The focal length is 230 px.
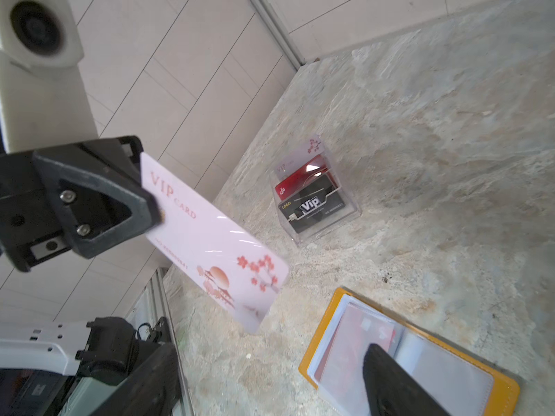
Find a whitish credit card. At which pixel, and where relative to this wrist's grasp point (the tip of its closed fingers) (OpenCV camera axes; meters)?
(212, 248), offset (-0.025, -0.039, 0.017)

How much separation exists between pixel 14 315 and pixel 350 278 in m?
0.845

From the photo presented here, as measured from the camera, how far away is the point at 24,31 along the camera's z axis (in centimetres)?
12.1

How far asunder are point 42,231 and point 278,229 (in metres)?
0.322

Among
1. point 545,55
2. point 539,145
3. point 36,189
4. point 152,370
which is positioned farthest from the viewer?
point 545,55

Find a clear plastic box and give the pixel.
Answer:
[319, 216]

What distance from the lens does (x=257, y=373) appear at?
0.304 meters

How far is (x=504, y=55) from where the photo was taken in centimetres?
30.9

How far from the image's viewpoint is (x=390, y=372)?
0.236 feet

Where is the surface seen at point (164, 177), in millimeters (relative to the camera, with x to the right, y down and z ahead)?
(-54, -13, 109)

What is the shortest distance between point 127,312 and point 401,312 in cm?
78.6

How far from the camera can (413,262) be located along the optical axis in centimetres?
25.3

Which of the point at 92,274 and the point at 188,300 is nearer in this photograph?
the point at 188,300

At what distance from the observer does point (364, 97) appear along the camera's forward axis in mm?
448

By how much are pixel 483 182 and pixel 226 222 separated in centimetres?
27.8

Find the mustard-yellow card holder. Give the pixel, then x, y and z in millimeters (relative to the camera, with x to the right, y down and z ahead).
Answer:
[350,340], at (77, 131, 241)

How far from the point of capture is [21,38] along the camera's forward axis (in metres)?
0.121

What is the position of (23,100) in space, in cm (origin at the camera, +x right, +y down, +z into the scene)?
(-14.3, -5.7, 12.9)

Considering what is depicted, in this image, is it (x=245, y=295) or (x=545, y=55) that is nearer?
(x=245, y=295)

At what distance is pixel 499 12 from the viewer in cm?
34.6
